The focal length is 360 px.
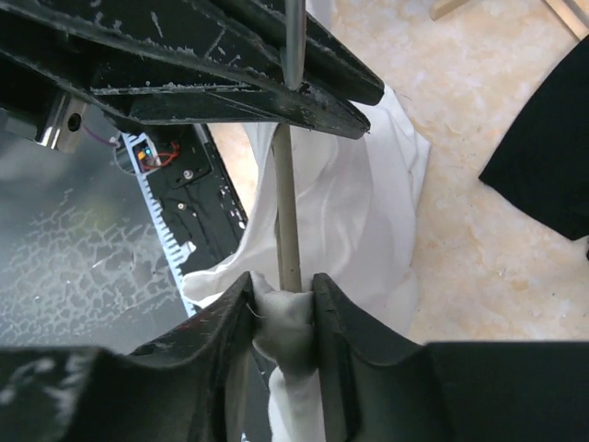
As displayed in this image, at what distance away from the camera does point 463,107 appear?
492 millimetres

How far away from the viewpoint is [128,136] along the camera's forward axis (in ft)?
1.934

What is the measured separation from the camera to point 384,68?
1.726ft

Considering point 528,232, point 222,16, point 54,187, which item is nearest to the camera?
point 222,16

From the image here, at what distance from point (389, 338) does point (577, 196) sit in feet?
1.507

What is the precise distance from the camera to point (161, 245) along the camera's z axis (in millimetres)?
542

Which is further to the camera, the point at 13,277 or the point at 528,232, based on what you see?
the point at 13,277

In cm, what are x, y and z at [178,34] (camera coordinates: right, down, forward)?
(-2.3, -3.8, 7.1)

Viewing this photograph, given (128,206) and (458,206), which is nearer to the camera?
(458,206)

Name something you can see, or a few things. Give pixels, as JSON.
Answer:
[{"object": "t-shirt", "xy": [368, 203]}]

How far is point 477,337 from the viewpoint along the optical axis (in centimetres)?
44.0

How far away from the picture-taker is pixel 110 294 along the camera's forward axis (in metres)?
0.542

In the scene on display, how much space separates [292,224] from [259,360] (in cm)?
40.0

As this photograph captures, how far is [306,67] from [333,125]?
22 mm

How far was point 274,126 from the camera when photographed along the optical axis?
13.4 centimetres

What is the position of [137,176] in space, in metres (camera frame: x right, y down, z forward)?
(-0.250, -0.076, 0.572)

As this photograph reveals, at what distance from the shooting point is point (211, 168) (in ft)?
1.804

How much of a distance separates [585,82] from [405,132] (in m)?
0.218
